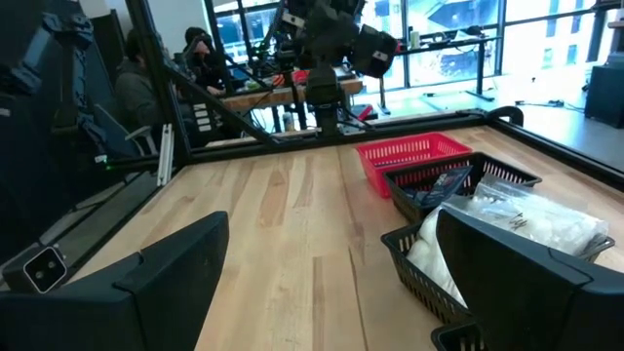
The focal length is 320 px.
How far would the fingers have to move in a straight line to touch the black basket @ (416, 176)?
A: 59 centimetres B: 38 centimetres
-> B: 38 centimetres
